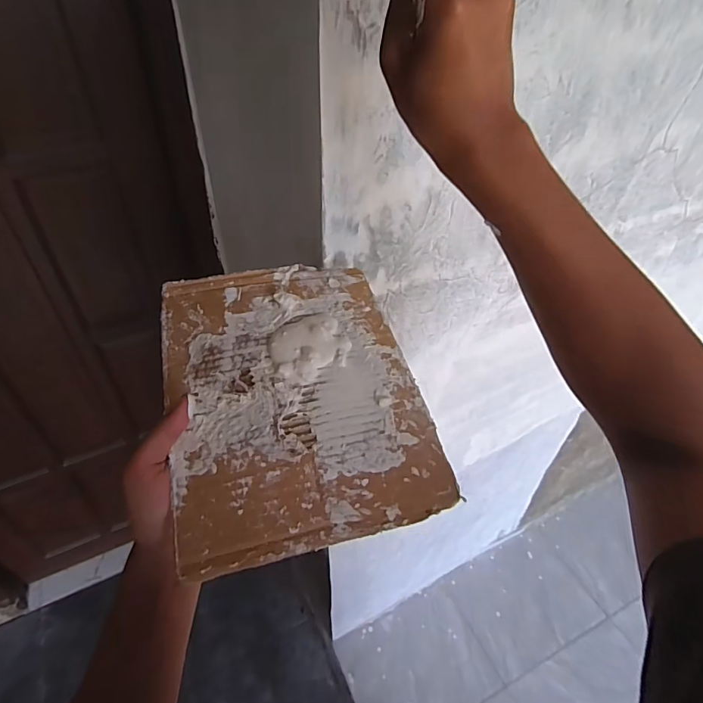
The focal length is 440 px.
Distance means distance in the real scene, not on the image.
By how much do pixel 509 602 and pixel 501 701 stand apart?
0.802 ft

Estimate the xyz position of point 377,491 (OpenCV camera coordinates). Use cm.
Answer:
(1.6, 9.2, 30.6)

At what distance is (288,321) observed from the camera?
377mm

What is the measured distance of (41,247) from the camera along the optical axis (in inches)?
32.12

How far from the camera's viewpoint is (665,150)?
581 mm

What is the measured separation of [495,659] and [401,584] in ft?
1.09

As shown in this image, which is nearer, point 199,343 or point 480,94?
point 480,94

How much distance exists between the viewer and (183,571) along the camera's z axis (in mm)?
266

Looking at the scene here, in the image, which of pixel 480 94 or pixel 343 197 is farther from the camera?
pixel 343 197

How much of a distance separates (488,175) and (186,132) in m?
0.68

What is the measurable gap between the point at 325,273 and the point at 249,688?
4.397 feet

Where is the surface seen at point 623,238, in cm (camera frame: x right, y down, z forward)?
(39.9, -17.0, 67.8)

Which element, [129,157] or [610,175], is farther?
[129,157]

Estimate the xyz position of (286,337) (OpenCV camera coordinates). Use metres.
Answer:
(-0.055, -0.012, 0.359)

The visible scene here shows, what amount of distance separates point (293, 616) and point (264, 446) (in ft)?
4.34

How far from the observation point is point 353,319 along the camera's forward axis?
391 millimetres

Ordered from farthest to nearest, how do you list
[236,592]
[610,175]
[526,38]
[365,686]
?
[236,592] > [365,686] > [610,175] > [526,38]

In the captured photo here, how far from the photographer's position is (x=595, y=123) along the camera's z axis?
1.623ft

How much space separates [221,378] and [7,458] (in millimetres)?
1114

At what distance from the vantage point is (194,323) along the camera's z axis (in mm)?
365

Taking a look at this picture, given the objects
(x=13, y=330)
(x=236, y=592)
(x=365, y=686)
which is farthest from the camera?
(x=236, y=592)

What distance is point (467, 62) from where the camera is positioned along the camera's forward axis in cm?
22.4

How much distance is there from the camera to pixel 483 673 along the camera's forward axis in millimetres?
1316
